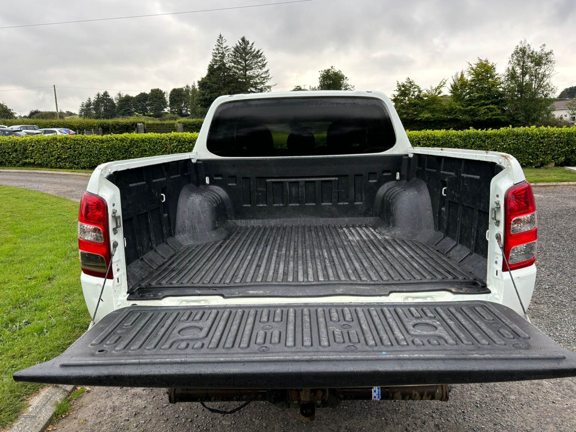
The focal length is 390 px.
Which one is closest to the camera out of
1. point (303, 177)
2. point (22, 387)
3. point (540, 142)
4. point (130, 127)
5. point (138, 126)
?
point (22, 387)

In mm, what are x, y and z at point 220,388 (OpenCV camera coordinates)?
(-300, 766, 1724)

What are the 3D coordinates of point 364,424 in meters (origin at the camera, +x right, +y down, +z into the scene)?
(0.48, 1.31, 2.45)

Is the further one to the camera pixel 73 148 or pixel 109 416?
pixel 73 148

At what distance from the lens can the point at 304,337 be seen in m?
1.77

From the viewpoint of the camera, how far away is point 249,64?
69.7 metres

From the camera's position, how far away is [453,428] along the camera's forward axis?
2.39m

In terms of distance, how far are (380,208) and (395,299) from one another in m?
1.65

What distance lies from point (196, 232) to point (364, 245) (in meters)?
1.44

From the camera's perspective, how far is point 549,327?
354 centimetres

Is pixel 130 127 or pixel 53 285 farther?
pixel 130 127

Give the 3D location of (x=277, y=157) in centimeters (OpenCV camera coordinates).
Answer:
(-10, -58, 382)

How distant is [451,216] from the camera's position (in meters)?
2.81

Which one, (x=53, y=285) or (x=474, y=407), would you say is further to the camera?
(x=53, y=285)

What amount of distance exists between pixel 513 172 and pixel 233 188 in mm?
2524

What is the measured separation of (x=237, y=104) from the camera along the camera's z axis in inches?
149

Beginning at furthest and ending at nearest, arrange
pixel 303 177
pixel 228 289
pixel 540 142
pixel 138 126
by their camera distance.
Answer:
pixel 138 126 > pixel 540 142 > pixel 303 177 > pixel 228 289

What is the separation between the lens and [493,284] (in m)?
2.14

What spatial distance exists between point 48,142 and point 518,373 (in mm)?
20062

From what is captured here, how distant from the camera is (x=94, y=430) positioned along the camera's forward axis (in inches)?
96.5

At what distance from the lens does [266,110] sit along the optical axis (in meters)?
3.77

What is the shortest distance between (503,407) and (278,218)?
7.72 feet

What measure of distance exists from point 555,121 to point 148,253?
53.6m
